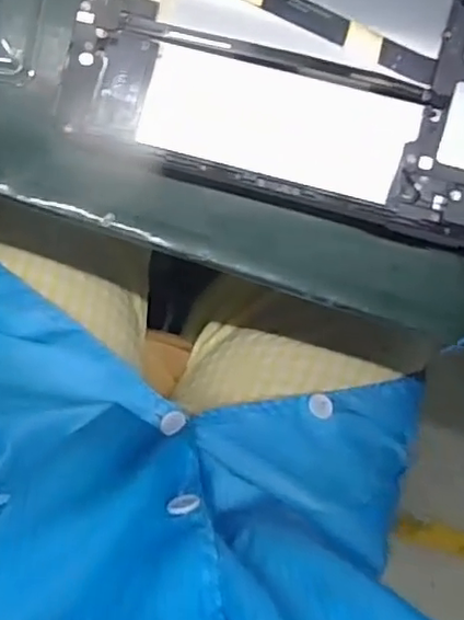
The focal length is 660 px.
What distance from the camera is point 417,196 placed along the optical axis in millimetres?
340

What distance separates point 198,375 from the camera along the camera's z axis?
0.609 meters

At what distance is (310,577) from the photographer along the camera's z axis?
372 mm

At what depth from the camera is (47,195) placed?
0.345 m

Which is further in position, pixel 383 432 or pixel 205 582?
pixel 383 432

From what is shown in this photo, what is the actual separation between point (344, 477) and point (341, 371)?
0.265 ft

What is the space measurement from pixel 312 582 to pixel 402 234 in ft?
0.595

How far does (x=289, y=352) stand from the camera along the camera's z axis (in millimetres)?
595

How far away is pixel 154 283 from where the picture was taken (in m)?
0.991

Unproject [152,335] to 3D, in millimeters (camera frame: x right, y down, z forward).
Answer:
(-83, 24, 671)

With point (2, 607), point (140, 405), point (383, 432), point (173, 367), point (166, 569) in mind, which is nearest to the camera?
point (2, 607)

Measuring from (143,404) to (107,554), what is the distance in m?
0.181

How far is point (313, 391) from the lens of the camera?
0.568m

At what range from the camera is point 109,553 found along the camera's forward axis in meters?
0.328

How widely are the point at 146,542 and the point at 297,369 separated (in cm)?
26.4

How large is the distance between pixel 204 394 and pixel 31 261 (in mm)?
189

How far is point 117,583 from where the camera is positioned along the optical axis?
0.314 m

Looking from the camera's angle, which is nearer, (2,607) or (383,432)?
(2,607)

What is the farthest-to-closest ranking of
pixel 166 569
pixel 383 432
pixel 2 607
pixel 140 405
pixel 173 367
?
pixel 173 367
pixel 383 432
pixel 140 405
pixel 166 569
pixel 2 607

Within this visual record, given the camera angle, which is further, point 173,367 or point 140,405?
point 173,367

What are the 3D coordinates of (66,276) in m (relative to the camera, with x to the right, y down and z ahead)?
(-0.147, -0.030, 0.568)

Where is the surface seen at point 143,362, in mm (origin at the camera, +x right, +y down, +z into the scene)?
(-88, 48, 648)

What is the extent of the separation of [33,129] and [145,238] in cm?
8.6
